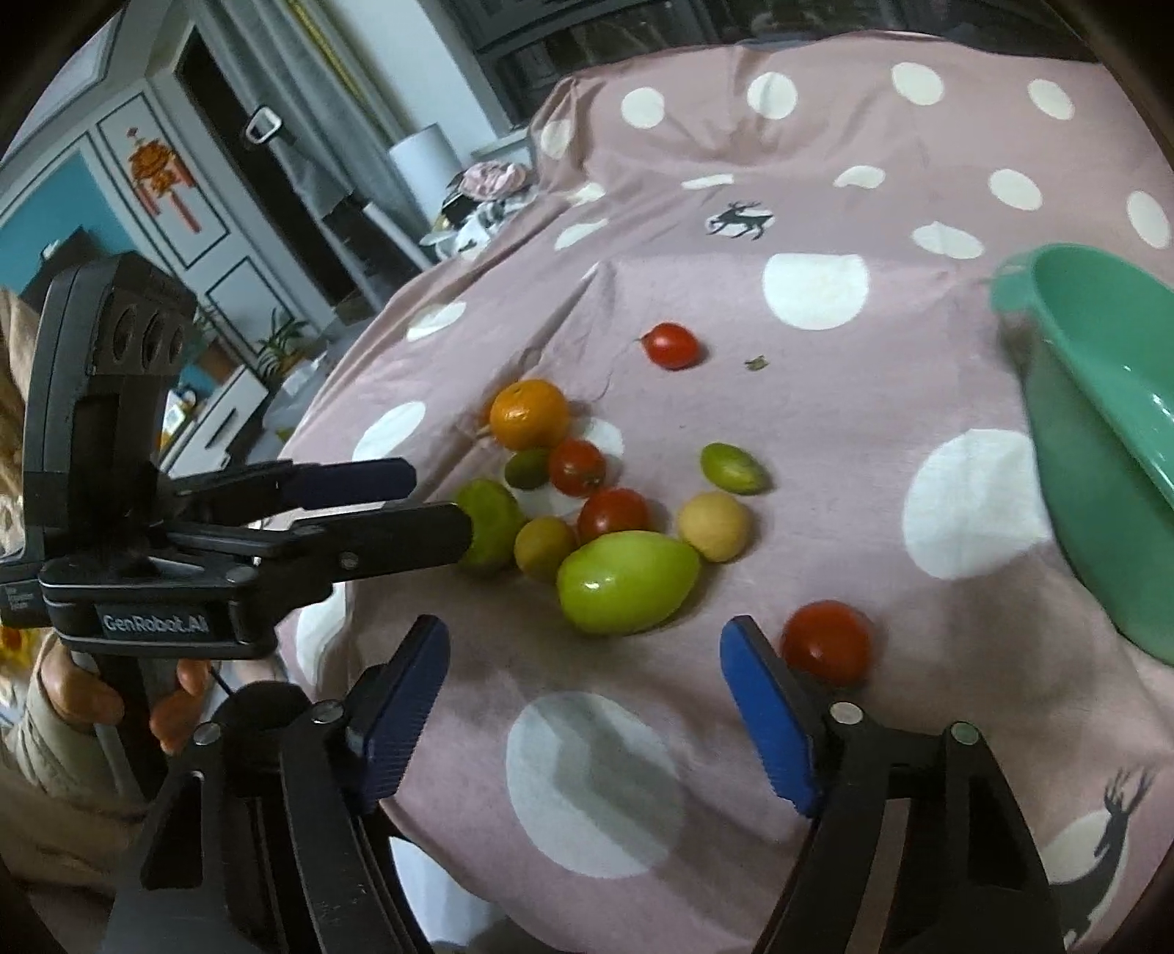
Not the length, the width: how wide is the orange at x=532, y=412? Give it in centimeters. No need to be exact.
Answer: 4
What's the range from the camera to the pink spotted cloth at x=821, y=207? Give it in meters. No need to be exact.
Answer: 0.33
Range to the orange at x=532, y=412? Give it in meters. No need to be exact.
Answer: 0.23
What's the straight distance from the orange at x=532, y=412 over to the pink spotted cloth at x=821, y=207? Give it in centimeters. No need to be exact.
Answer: 37
